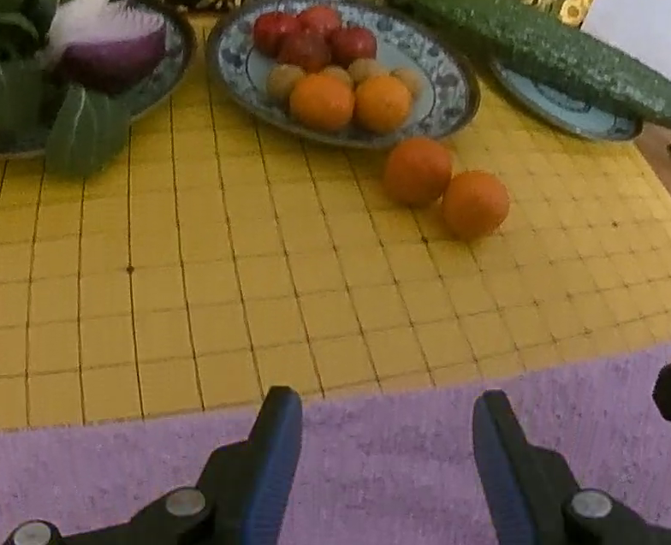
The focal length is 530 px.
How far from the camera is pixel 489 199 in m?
0.25

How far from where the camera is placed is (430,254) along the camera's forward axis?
25.8 cm

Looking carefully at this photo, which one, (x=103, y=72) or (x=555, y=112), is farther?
(x=555, y=112)

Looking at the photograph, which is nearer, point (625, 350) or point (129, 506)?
point (129, 506)

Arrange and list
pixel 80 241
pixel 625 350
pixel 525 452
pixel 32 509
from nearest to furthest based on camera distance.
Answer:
pixel 525 452, pixel 32 509, pixel 80 241, pixel 625 350

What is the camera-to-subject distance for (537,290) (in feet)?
0.85

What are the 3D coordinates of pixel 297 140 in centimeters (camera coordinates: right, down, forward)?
(-2.2, -7.3, 28.7)

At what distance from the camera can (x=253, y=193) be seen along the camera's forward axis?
0.26m

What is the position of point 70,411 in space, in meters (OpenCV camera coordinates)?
(-0.103, 0.053, 0.179)

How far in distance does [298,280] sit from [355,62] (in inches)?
5.92

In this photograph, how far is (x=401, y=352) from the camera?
22.3 centimetres

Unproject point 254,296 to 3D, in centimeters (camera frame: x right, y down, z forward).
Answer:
(-3.5, 1.0, 22.5)

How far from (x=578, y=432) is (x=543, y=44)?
276 mm

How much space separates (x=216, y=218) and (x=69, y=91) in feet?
0.32

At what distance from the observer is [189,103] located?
0.29m

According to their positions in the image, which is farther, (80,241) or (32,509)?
(80,241)

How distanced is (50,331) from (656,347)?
0.979 feet

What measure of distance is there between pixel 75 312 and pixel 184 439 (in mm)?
73

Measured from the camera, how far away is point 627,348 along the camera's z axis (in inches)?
9.75

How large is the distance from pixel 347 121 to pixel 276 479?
0.709 feet

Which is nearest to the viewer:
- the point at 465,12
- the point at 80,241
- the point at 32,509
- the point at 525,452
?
the point at 525,452

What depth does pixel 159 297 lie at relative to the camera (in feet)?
0.70

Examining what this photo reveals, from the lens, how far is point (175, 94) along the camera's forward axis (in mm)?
290
